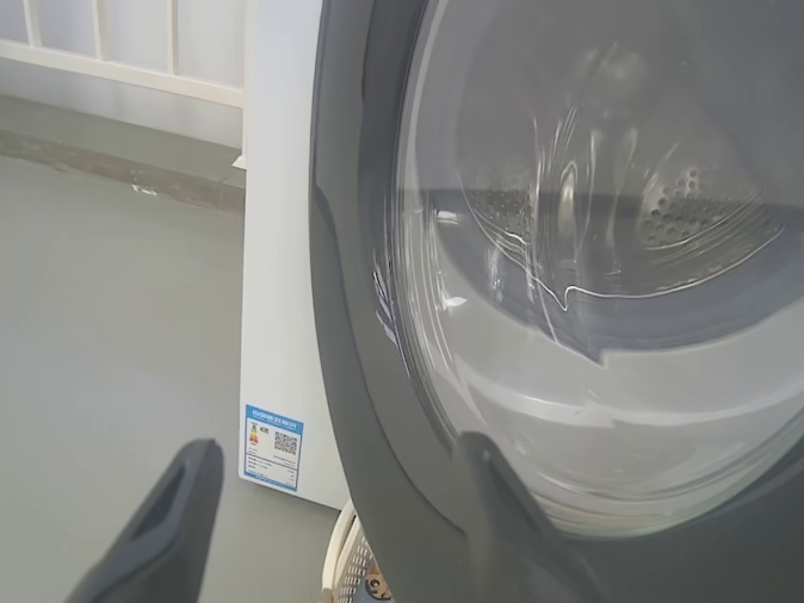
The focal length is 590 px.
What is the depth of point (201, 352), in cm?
85.5
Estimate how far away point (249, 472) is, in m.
0.66
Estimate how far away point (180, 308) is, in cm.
93.5
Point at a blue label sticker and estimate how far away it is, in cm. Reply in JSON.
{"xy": [272, 448], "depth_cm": 63.0}
